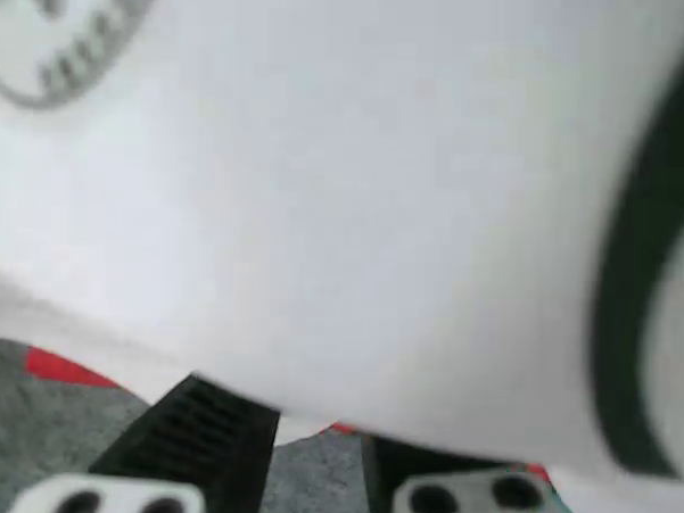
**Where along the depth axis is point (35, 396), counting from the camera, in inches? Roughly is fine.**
I'd say 6 inches.

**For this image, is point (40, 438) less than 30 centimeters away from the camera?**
Yes.

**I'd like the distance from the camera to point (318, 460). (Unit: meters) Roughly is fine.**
Depth: 0.16 meters.

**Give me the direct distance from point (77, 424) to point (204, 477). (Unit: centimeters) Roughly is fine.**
About 10 centimeters, straight-line.

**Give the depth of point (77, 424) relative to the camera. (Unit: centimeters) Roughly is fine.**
It's 15 centimeters away.

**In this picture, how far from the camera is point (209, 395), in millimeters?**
It's about 94 millimeters away.

